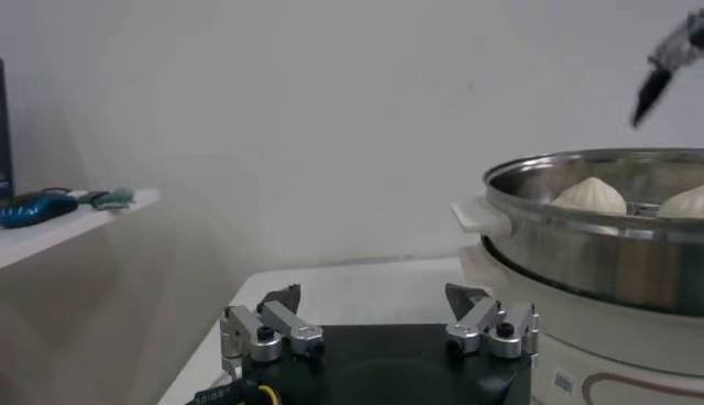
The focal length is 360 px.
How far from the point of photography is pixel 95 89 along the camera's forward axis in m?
0.698

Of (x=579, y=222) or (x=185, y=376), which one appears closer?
(x=579, y=222)

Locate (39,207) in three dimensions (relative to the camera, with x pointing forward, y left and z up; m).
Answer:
(0.480, 0.418, 0.001)

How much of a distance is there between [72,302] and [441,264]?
0.841 m

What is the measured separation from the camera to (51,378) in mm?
898

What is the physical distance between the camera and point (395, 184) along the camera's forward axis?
0.711 meters

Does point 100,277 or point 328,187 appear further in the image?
point 100,277

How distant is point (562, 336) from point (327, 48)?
0.570 metres

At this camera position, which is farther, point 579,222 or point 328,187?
point 328,187

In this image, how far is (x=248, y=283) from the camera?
28.64 inches

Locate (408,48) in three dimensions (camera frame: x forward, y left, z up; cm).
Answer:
(64.4, -10.1, 28.4)

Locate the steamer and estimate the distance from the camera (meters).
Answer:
(583, 238), 0.286 meters

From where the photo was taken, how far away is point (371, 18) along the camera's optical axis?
63.5 centimetres

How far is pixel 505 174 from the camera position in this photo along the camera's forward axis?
0.448 meters

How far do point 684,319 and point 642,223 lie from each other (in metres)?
0.074

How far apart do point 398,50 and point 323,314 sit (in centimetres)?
47.5

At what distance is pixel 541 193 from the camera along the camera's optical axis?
0.472m

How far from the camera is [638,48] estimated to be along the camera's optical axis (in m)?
0.620
